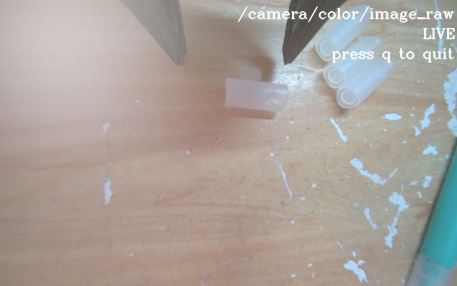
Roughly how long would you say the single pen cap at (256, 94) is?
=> 0.040 meters.
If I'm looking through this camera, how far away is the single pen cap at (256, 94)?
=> 0.097 meters.
